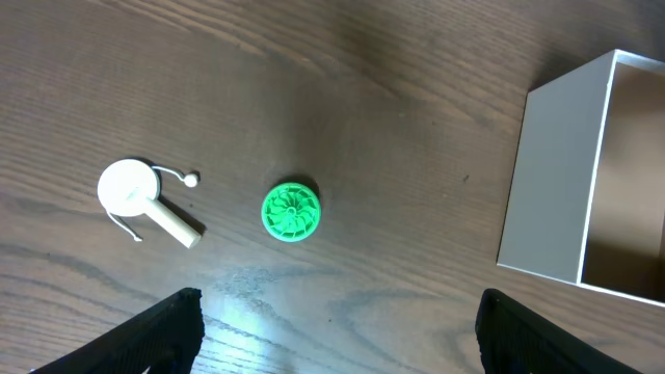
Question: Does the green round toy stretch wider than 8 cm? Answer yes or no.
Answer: No

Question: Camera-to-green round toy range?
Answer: 29.7 cm

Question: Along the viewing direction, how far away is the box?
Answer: 24.6 cm

